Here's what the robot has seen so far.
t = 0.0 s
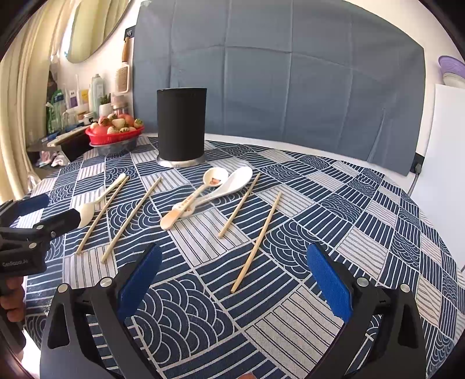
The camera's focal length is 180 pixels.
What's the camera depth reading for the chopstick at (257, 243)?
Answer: roughly 7.5 inches
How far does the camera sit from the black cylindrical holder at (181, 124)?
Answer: roughly 12.5 inches
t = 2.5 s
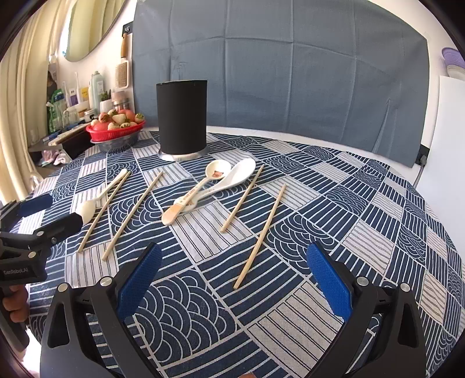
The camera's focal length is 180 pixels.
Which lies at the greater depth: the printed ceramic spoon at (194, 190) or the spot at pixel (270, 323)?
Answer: the printed ceramic spoon at (194, 190)
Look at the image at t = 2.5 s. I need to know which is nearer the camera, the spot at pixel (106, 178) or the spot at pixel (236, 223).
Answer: the spot at pixel (236, 223)
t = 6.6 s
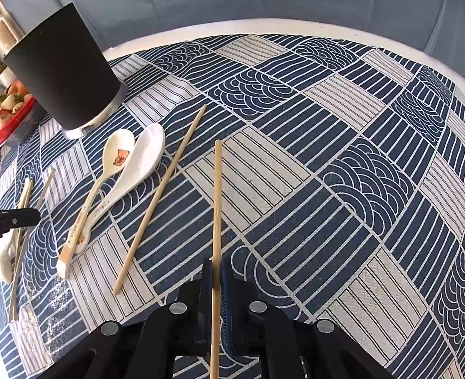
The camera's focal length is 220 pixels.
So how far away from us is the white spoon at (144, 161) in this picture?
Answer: roughly 6.8 inches
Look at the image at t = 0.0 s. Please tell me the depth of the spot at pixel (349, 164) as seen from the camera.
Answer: roughly 18.1 inches
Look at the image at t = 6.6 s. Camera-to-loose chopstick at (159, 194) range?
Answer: roughly 6.7 inches
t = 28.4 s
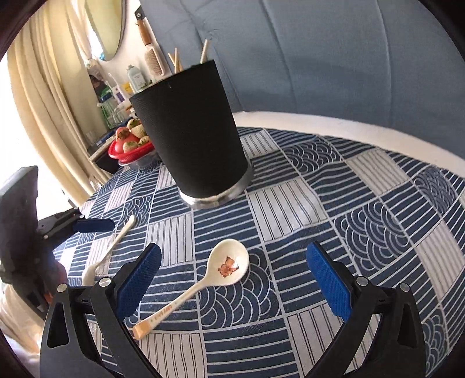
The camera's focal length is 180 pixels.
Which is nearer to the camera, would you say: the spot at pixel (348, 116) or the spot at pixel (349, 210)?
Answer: the spot at pixel (349, 210)
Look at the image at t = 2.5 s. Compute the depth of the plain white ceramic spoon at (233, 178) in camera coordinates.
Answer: roughly 10.8 inches
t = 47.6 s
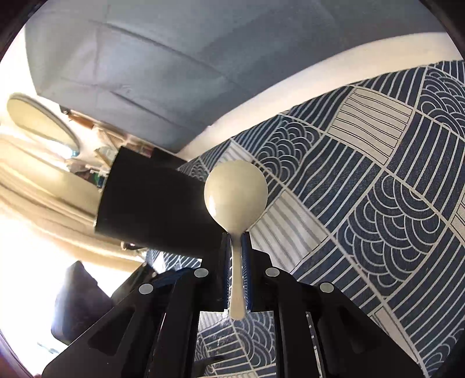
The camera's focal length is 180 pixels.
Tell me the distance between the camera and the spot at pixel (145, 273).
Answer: roughly 7.2 inches
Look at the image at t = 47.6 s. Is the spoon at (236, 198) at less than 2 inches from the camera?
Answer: nope
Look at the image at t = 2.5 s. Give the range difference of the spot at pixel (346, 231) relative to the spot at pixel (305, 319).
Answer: roughly 3.4 inches
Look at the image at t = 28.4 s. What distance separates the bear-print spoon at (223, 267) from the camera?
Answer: roughly 6.3 inches
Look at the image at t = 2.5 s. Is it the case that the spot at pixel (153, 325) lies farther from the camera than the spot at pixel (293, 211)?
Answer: nope
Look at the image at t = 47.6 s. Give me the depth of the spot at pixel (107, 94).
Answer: roughly 12.0 inches
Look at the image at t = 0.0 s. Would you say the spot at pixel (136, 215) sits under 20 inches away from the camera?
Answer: yep
